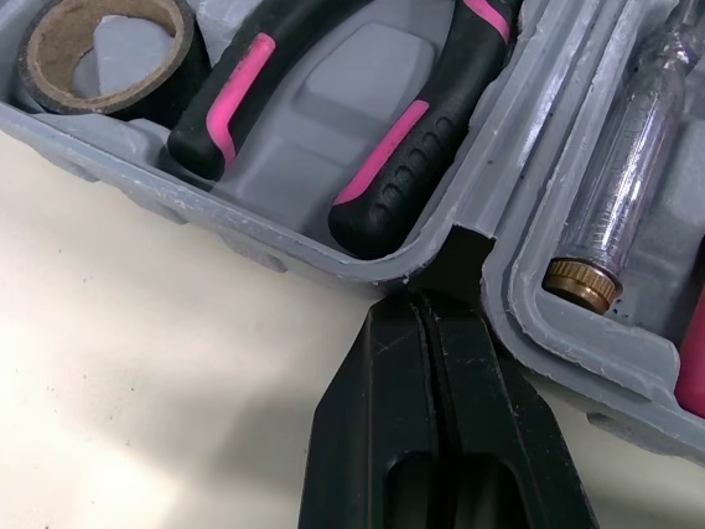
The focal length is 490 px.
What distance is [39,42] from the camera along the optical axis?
0.351ft

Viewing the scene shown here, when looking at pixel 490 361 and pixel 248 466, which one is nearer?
pixel 490 361

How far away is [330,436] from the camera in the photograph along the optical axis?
6.0 cm

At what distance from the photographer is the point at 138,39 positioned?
4.32 inches

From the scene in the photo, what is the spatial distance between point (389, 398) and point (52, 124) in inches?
3.34

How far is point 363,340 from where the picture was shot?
7.5 centimetres

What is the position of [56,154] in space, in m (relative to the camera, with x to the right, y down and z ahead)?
(-0.057, -0.021, 0.097)

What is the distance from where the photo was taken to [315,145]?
10.3cm

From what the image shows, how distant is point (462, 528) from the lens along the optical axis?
5.9cm

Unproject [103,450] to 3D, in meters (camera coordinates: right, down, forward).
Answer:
(-0.049, 0.037, 0.097)

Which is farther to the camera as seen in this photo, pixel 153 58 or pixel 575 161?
pixel 153 58

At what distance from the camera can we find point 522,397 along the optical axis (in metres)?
0.064

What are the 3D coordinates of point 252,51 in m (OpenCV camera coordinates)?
(-0.020, -0.043, 0.100)

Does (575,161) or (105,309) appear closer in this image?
(575,161)

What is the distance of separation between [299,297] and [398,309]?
0.029 meters

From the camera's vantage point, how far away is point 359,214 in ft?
0.280

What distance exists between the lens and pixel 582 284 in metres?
0.078

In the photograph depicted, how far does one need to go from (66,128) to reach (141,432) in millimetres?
61

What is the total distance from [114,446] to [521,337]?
3.16 inches

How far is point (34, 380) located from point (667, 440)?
115mm

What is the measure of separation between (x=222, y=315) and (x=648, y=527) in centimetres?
8.8
